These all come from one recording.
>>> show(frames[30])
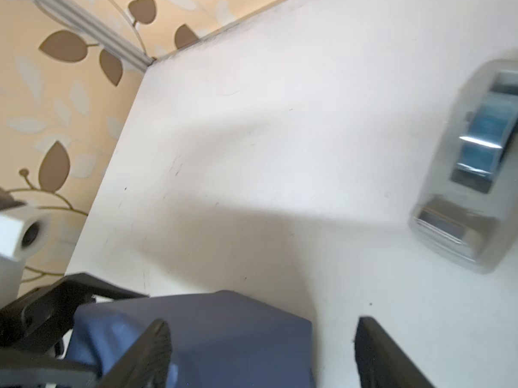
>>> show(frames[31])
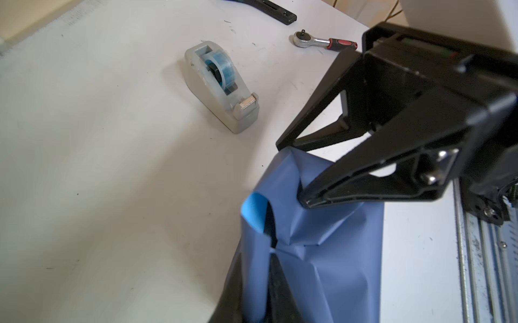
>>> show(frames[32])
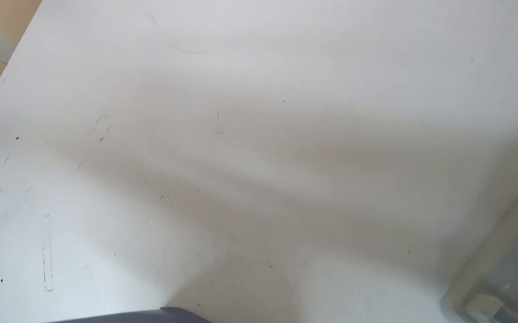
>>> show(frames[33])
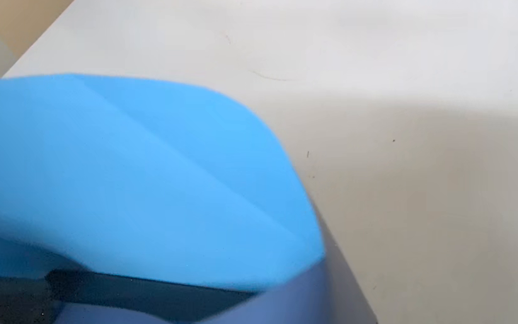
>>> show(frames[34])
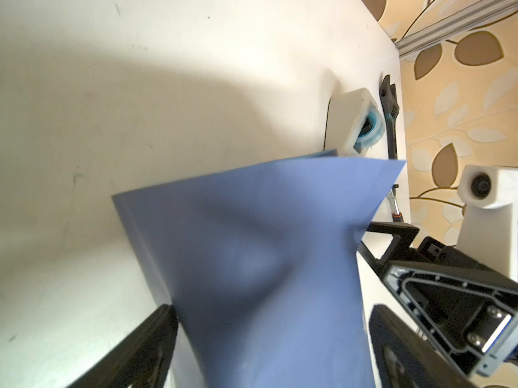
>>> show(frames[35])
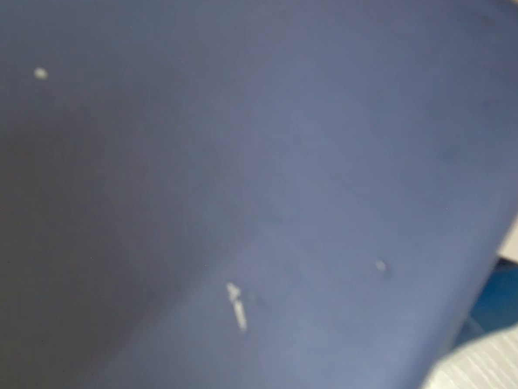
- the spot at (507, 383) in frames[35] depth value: 5 inches
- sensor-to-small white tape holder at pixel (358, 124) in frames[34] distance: 10 inches
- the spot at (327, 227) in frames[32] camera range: 9 inches
